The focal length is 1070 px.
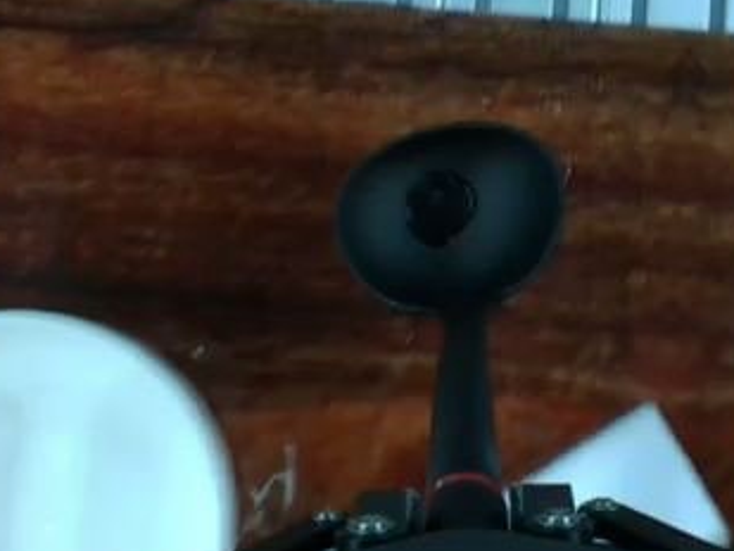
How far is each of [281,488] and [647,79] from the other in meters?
0.268

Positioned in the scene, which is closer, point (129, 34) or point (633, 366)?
point (633, 366)

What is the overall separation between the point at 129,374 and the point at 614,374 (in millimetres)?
223

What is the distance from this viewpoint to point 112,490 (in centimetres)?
52.7

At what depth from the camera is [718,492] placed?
1.644ft

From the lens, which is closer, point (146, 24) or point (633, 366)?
point (633, 366)

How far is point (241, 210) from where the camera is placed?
0.539 metres

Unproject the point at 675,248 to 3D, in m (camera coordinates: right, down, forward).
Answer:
(0.150, -0.013, 0.511)

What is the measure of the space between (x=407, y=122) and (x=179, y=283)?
13.8 centimetres

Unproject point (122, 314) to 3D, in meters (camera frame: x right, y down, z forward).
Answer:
(-0.119, 0.019, 0.543)

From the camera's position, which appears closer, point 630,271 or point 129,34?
point 630,271

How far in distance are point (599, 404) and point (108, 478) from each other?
0.236m

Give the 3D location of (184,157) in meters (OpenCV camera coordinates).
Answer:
(-0.091, -0.059, 0.544)

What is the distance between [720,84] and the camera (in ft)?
1.684

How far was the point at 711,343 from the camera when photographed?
506mm

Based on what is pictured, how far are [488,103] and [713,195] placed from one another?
12.0cm

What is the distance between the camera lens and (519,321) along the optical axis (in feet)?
1.703

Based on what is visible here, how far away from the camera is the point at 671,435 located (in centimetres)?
50.5

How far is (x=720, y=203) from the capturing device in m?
0.510

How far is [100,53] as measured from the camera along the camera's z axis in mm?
553

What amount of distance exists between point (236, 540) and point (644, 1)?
330 millimetres
